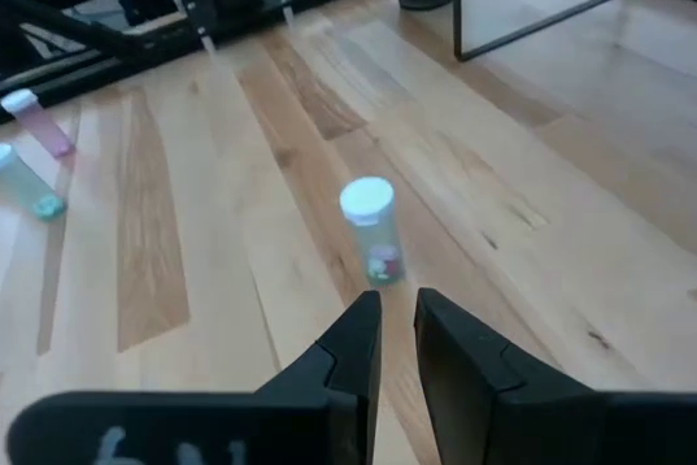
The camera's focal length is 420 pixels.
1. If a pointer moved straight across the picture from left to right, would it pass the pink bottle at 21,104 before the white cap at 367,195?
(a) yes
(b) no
a
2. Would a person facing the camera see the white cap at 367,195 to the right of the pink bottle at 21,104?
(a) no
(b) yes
a
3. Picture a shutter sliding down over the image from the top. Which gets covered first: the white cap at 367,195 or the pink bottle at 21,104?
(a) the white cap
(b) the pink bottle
b
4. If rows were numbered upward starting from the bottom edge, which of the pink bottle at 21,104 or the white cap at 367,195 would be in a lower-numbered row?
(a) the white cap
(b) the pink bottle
a
